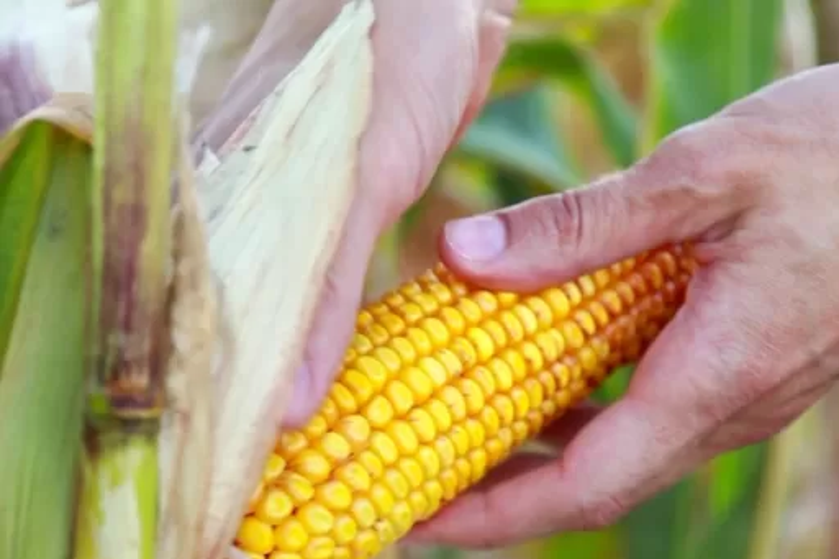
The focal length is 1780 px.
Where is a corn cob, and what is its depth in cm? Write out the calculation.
Location: (443, 407)
Endpoints: (243, 548), (679, 246)
Apparent size = √((679 − 243)² + (548 − 246)²) = 530 px
Physical size ≈ 14.0 cm
Depth = focal length × physical size / apparent size = 1780 × 14.0 / 530 = 47.0 cm
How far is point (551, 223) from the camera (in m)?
0.50
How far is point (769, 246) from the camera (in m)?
0.52
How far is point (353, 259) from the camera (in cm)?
44.3
